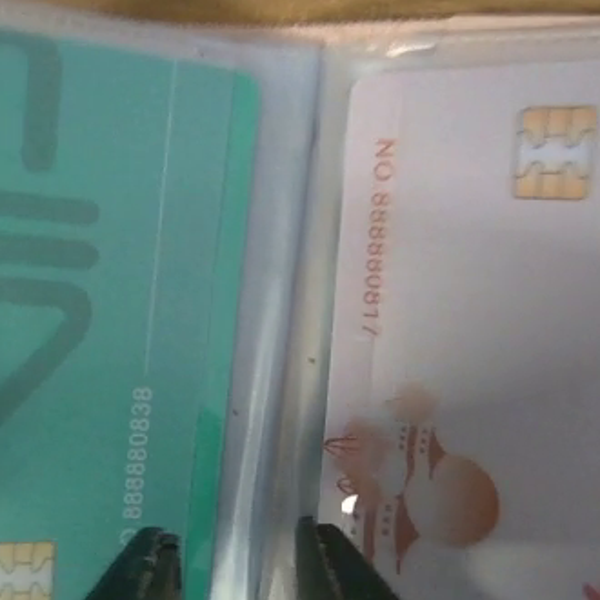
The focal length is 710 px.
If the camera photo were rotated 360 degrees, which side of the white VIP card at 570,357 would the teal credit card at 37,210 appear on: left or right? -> Left
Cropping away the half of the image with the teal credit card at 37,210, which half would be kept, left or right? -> Right
